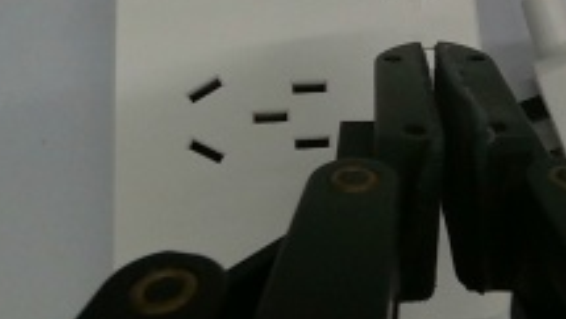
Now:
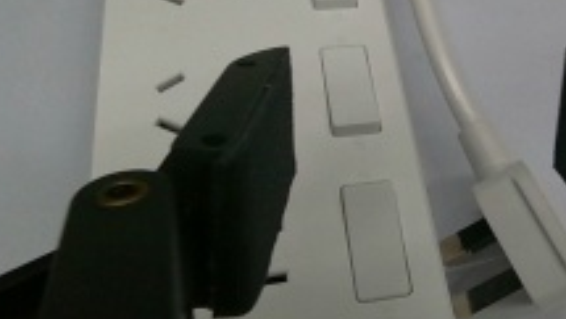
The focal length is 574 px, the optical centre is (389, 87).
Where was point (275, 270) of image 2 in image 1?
[313, 133]
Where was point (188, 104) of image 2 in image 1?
out of view
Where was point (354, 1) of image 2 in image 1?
out of view
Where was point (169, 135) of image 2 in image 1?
out of view
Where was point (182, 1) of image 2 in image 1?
out of view
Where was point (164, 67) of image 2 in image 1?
out of view
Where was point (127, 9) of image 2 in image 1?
out of view
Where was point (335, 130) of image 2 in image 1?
out of view
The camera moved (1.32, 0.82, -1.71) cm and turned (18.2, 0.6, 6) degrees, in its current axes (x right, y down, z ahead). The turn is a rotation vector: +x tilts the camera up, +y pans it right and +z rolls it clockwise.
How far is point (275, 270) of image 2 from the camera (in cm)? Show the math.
Match in image 1: (313, 133)
Lens distortion: small
With the camera's turn undone = (313, 133) rotated by (-18.2, -0.6, -6) degrees = (316, 337)
Parallax in y = 337 - 270 = 67 px
Pixels from centre = 337 - 87 = 250 px
Depth = (focal length * move down - pixels from centre * move ahead) / parallax = (574 * 0.82 - 250 * (-1.71)) / 67 = (470.68 - (-427.5)) / 67 = 898.18 / 67 = 13.4 cm
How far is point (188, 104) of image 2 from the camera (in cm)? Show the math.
Match in image 1: out of view, so can't triangulate
Depth ≈ 15.8 cm
